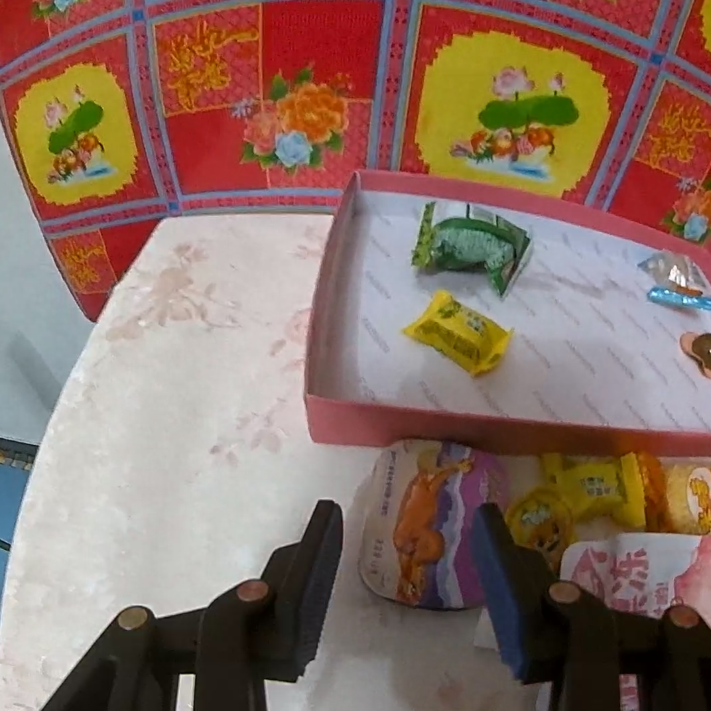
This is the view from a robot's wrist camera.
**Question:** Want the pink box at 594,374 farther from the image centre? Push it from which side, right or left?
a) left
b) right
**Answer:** a)

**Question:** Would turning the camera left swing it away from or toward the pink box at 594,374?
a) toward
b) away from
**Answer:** b)

